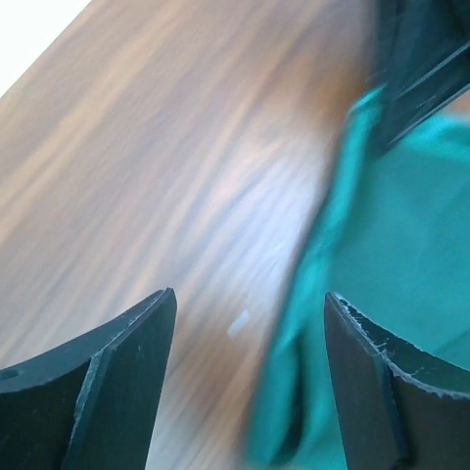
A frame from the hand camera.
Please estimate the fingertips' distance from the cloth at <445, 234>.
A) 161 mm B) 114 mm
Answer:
A
